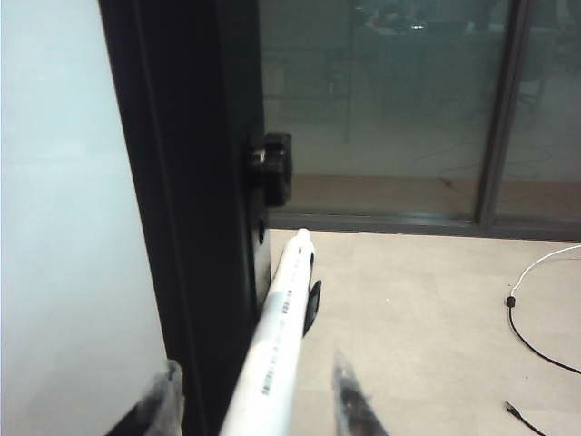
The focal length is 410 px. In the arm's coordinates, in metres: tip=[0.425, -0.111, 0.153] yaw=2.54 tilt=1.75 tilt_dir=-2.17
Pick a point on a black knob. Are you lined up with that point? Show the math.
Black knob: pixel (270, 163)
Where the gripper would land if it went straight down: (258, 400)
Error right in the picture: about 0.002 m
Error up in the picture: about 0.036 m
Picture right, in the arm's axes = (cos(yaw), sin(yaw)) = (cos(2.54), sin(2.54)) = (-0.824, 0.566)
Picture up, in the arm's axes = (-sin(yaw), cos(yaw)) = (-0.566, -0.824)
Move = error right * picture right + error up * picture up = 0.002 * (-0.824, 0.566) + 0.036 * (-0.566, -0.824) = (-0.022, -0.029) m
New position = tip + move = (0.425, -0.111) + (-0.022, -0.029) = (0.403, -0.140) m
Distance to move = sqrt((-0.022)^2 + (-0.029)^2) = 0.036 m
Lined up (within 0.02 m)? 0.036 >= 0.02, so no
